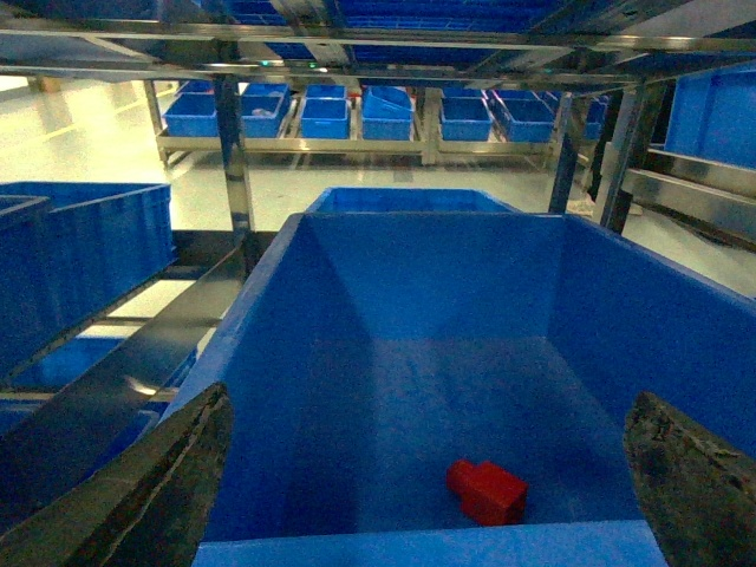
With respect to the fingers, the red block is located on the right.
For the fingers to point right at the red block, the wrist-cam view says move down.
